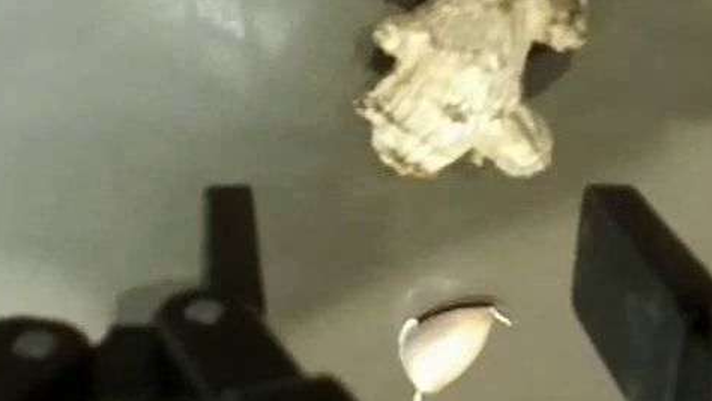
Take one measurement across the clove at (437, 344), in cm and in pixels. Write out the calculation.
Physical size ≈ 2.9 cm
Edge pixels: (406, 370), (489, 304)
Apparent size = √((489 − 406)² + (370 − 304)²) = 106 px
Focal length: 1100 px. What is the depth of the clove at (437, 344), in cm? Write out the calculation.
Distance = focal length × physical size ÷ apparent size = 1100 × 2.9 ÷ 106 = 30.1 cm
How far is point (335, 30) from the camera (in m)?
0.235
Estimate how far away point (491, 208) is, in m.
0.270
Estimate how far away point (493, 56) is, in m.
0.216
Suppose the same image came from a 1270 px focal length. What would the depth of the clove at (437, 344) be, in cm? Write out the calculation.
Distance = focal length × physical size ÷ apparent size = 1270 × 2.9 ÷ 106 = 34.7 cm
